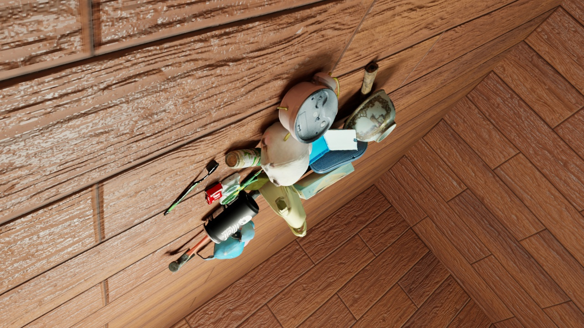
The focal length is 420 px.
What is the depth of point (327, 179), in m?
1.381
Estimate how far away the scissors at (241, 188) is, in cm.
100.7
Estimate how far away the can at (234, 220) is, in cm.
114.5
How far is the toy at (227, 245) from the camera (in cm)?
143.8
